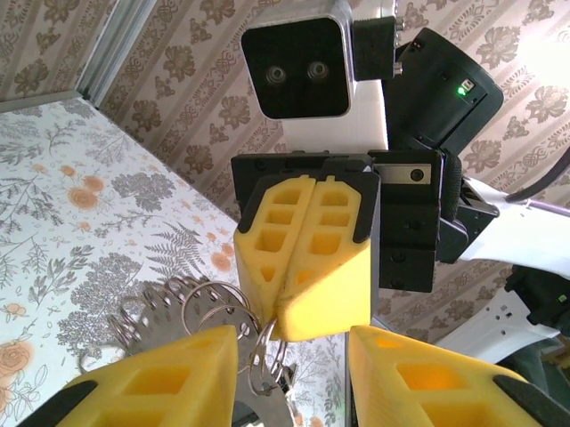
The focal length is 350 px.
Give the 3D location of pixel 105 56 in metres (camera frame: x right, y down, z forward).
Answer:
(-0.357, -0.308, 0.671)

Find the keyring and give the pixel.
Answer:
(184, 310)

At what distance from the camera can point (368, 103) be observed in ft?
0.51

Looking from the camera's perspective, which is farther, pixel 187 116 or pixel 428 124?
pixel 187 116

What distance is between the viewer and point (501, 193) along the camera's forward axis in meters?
0.31

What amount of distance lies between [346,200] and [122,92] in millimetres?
741

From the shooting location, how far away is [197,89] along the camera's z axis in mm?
698

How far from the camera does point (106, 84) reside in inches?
27.91

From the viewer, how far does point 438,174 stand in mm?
158

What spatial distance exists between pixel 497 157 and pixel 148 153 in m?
0.69

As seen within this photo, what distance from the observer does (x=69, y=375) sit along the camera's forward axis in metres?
0.34

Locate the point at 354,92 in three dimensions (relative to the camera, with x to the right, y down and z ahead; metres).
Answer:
(0.029, -0.053, 0.152)

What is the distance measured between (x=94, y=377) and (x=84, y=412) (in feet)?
0.03

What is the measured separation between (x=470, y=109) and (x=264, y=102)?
137 millimetres

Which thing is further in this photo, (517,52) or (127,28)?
(127,28)

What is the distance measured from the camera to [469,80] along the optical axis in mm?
198

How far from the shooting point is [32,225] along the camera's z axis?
0.42 metres
